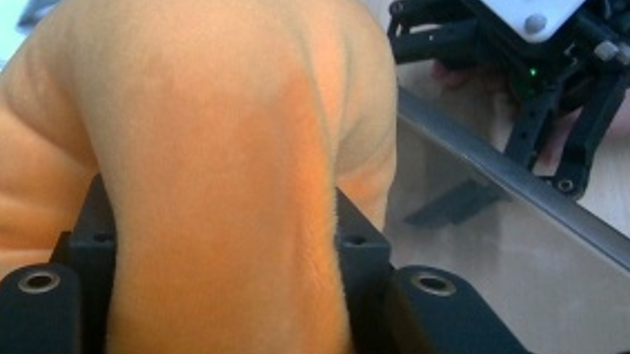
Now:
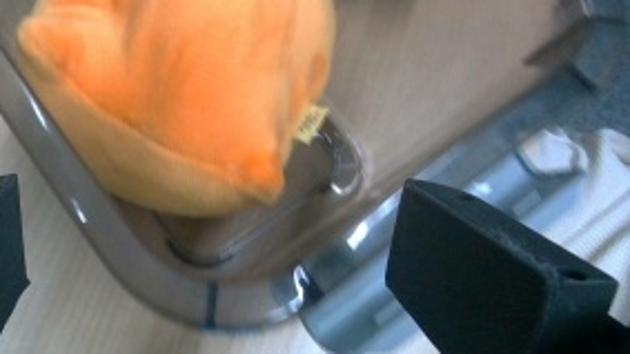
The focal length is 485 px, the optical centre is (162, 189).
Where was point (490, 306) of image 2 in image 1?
on the gripper
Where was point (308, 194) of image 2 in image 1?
out of view
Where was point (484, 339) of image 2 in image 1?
on the gripper
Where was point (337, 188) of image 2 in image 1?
out of view
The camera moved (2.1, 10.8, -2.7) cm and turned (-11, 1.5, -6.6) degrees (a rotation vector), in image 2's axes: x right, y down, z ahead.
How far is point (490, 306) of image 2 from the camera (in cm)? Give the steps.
Same point in image 1: it moves with the camera, so can't triangulate
Depth by eye ≈ 7.2 cm
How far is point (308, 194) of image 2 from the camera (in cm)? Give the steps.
Same point in image 1: out of view, so can't triangulate
Depth by eye ≈ 25.1 cm
